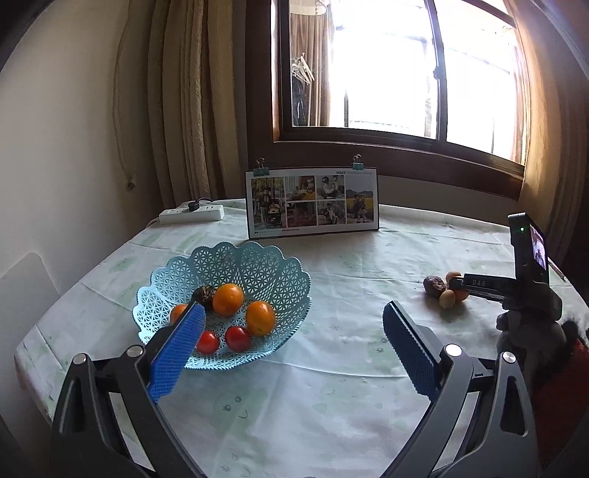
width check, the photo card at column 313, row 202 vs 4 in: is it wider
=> Yep.
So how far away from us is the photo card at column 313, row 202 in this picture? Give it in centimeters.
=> 47.6 cm, roughly.
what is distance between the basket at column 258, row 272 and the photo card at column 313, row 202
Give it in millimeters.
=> They're about 216 mm apart.
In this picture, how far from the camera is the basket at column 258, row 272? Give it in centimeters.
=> The depth is 32.9 cm.
